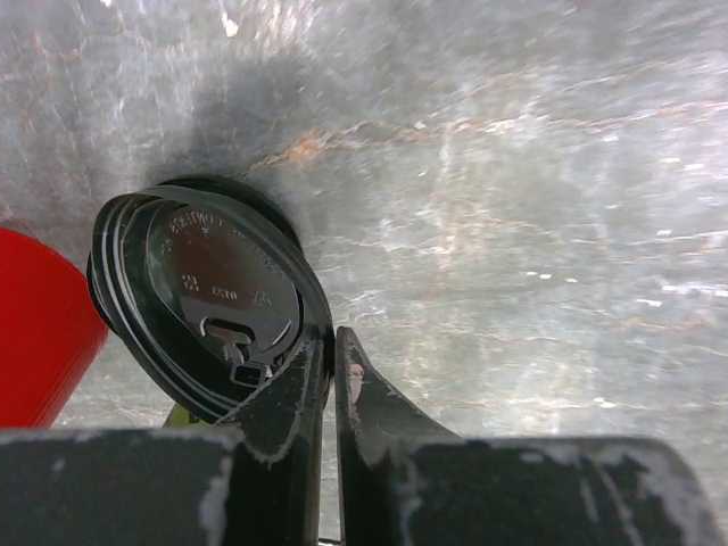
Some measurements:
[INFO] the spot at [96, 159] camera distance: 21.9 cm
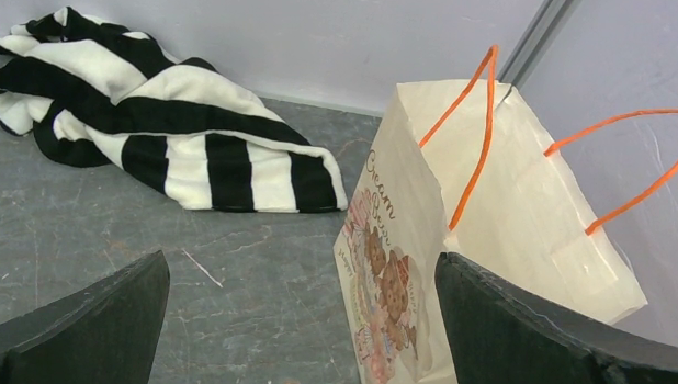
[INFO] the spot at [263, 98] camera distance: 75.1 cm
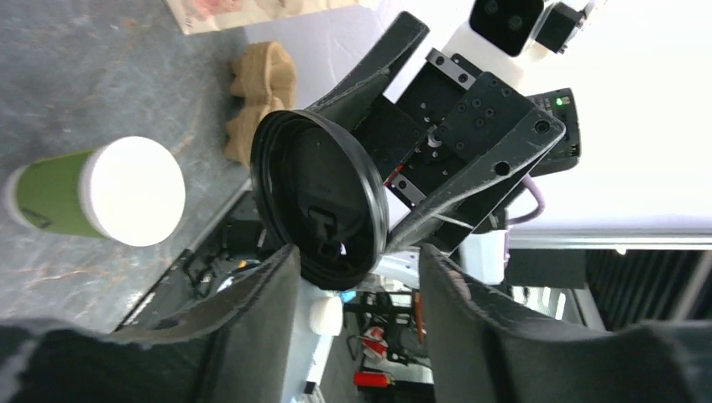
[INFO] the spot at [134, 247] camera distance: 41.2 cm
